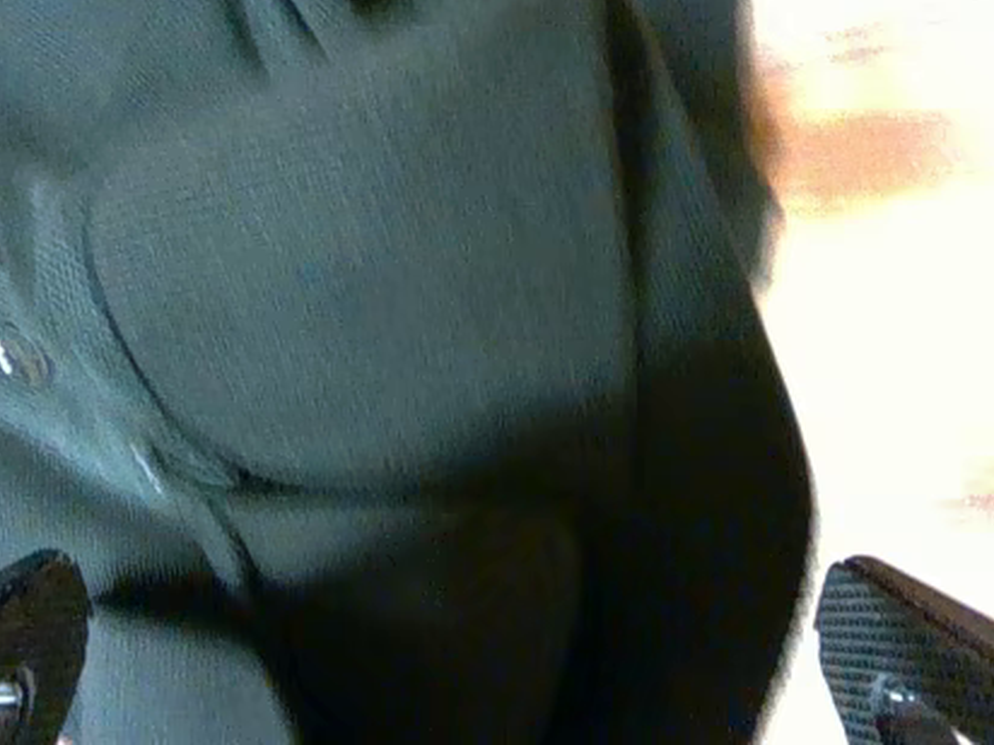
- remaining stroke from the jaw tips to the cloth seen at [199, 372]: 1.2 inches
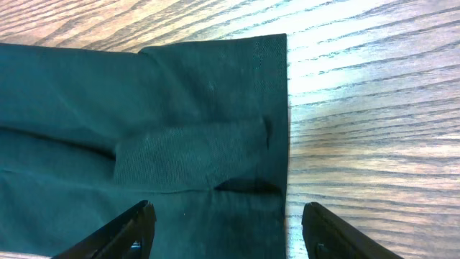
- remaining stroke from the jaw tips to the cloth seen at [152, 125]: 3.2 inches
